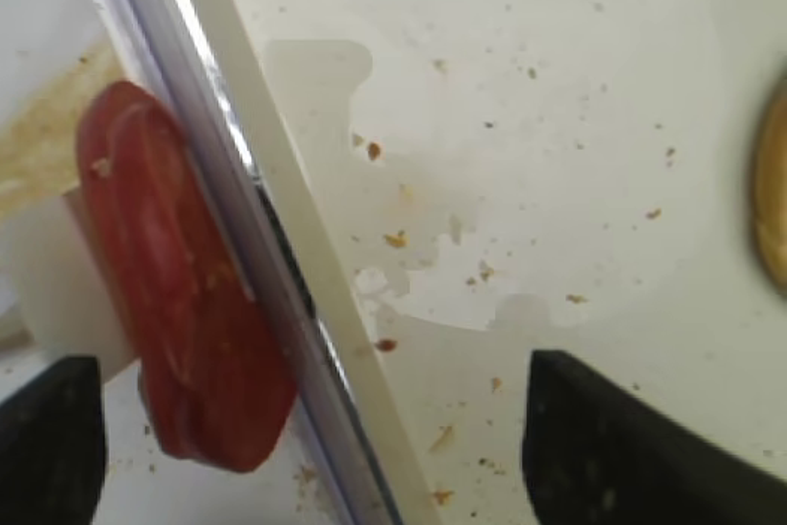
- Guess the length of the tomato slices. [centimeters]
- close to 9.1 centimetres
- How wide do my fingers need to spread to hold the tomato slices (centimeters)?
- It's about 2.6 centimetres across.
- Depth of the small white block from the viewer (centimeters)?
- Around 14.7 centimetres.
